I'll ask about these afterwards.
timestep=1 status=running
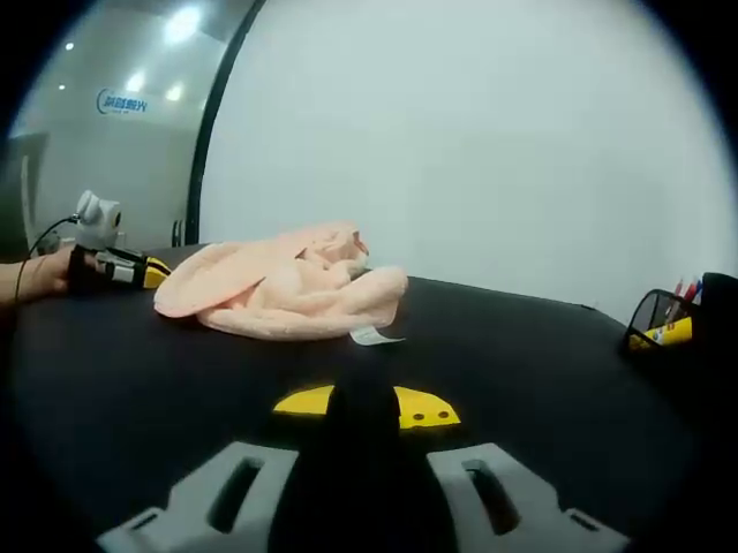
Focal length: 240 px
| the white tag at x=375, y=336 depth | 8.7 inches. |
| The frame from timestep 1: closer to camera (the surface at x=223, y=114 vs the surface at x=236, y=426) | The surface at x=236, y=426. |
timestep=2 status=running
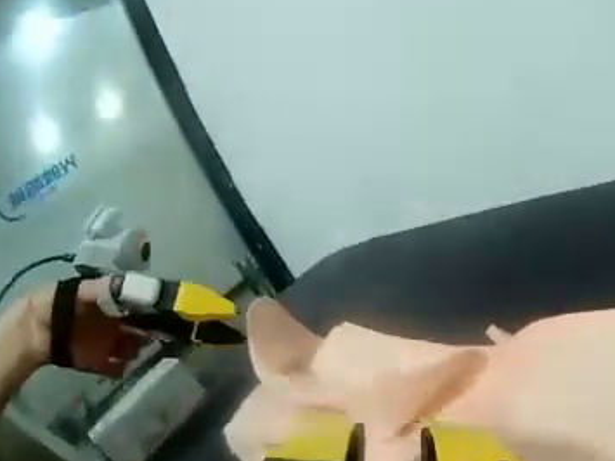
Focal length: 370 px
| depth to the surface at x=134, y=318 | 12.2 inches. |
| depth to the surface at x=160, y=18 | 33.7 inches. |
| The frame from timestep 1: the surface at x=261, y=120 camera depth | 25.3 inches. |
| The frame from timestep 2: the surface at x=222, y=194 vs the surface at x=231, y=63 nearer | The surface at x=231, y=63. |
